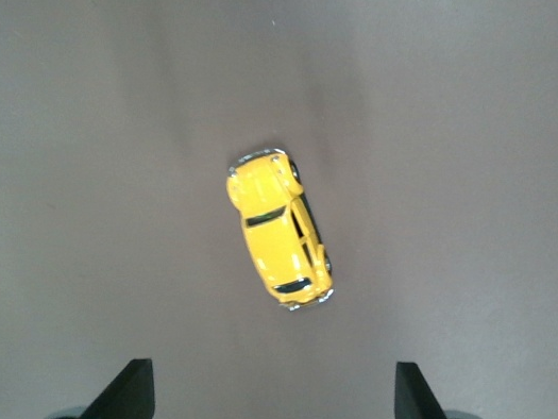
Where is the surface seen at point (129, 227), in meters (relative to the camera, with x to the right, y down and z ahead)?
(-0.115, 0.014, 0.325)

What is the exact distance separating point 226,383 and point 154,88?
23.4cm

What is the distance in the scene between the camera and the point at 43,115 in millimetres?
323

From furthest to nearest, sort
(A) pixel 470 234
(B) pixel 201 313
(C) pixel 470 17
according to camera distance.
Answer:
(B) pixel 201 313
(A) pixel 470 234
(C) pixel 470 17

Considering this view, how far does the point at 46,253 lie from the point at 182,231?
0.407 ft

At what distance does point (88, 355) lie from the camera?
359mm

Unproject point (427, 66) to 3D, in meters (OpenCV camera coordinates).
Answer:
(0.093, -0.090, 0.254)

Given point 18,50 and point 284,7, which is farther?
point 18,50

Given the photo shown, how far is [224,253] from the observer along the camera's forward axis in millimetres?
311

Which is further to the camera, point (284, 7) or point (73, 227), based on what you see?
point (73, 227)

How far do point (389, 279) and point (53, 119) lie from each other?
277 mm

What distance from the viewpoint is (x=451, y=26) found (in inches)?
9.70

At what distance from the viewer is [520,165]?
252mm

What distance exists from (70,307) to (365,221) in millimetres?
256

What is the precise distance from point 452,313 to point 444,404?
0.074 m

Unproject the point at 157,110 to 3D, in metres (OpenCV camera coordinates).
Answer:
(-0.086, -0.071, 0.301)

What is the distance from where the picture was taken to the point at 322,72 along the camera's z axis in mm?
270

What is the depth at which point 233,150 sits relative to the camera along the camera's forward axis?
0.966 ft

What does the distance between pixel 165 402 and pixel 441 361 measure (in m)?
0.230

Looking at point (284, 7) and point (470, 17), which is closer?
point (470, 17)

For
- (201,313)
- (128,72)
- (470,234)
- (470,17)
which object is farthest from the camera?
(201,313)

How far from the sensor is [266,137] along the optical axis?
0.942 feet

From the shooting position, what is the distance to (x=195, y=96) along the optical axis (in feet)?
0.961
